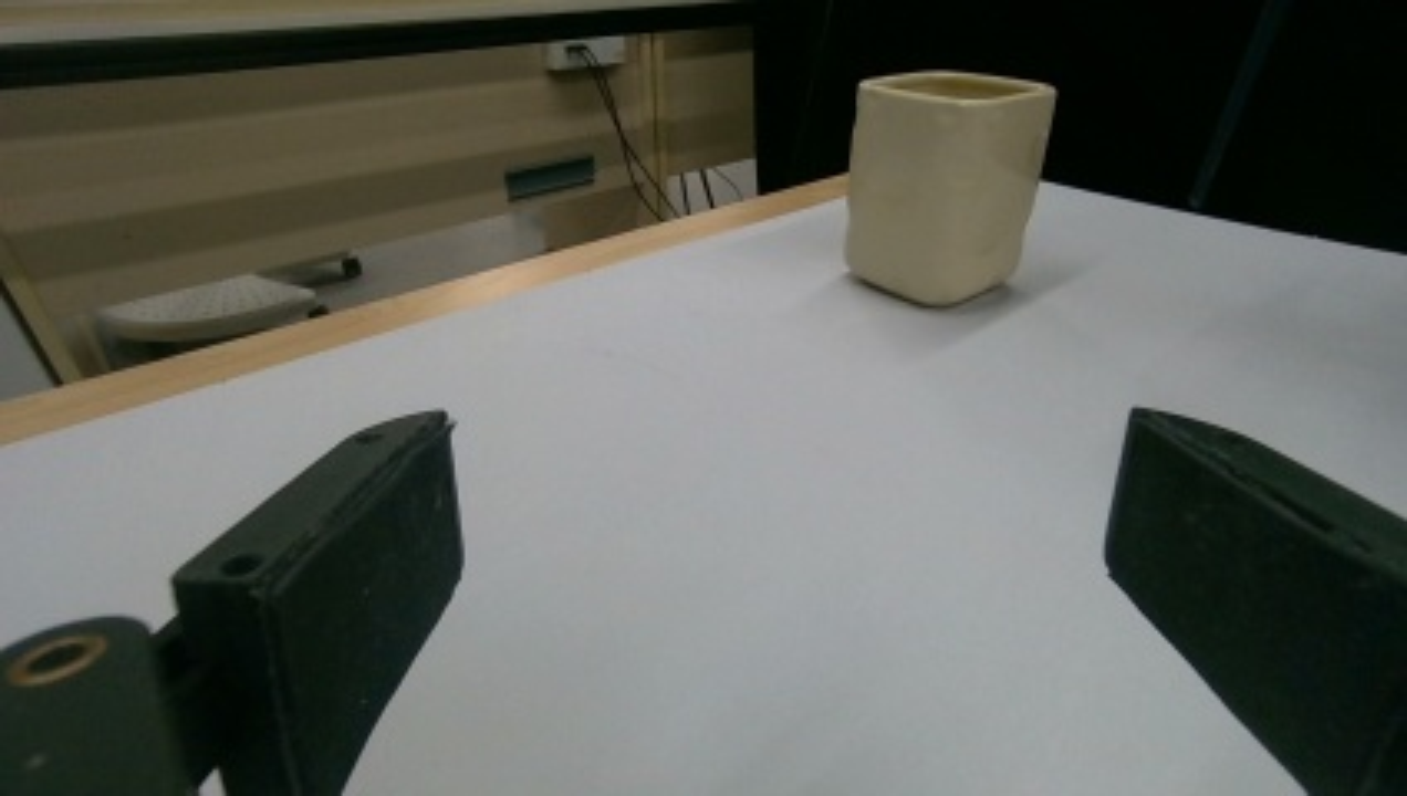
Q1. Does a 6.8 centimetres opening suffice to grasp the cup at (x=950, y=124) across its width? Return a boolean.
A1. False

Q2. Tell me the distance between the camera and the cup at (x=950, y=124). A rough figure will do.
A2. 34 centimetres

